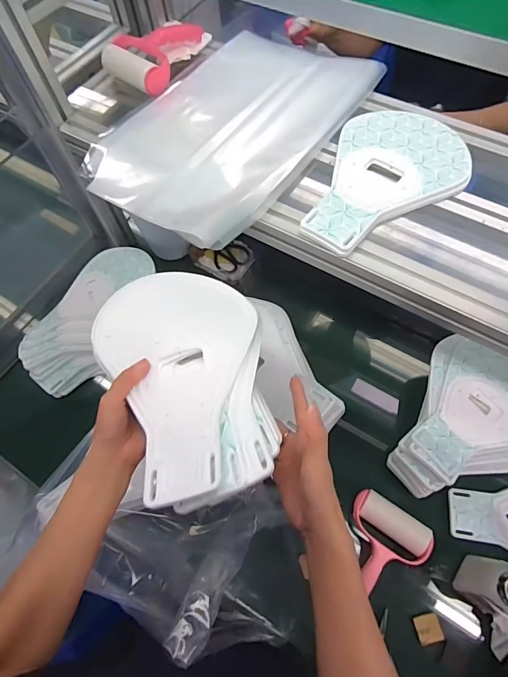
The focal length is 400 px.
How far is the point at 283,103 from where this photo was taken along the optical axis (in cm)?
59.2

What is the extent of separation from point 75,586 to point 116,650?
0.720 feet

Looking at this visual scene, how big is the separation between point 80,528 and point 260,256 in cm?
58.4

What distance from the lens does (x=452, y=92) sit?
1.10 metres

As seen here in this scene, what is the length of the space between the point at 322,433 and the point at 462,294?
24.4 cm

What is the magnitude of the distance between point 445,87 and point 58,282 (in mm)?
1124

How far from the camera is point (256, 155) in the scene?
1.830ft

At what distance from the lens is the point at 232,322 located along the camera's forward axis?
1.454 feet

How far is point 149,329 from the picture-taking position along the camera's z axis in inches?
17.02

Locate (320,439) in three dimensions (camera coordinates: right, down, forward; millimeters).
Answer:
(59, 90, 357)

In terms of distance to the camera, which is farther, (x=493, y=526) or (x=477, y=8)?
(x=477, y=8)

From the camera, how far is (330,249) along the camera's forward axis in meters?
0.48

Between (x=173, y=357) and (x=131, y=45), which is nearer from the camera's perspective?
(x=173, y=357)

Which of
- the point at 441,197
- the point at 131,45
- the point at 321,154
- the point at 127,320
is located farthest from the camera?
the point at 131,45

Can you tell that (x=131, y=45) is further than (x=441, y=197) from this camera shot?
Yes

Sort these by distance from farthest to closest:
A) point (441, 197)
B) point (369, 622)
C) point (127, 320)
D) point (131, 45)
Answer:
point (131, 45) > point (441, 197) > point (127, 320) > point (369, 622)

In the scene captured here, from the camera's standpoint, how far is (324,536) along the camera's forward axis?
36.2 cm

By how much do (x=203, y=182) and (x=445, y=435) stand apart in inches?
18.96

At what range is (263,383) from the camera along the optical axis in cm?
62.9

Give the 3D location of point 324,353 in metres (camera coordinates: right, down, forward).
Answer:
(0.196, 0.041, 1.112)

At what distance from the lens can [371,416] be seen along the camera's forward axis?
1129mm

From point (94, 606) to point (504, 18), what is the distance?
1103 mm

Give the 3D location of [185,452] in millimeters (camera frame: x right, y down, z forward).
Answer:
(-61, 101, 355)
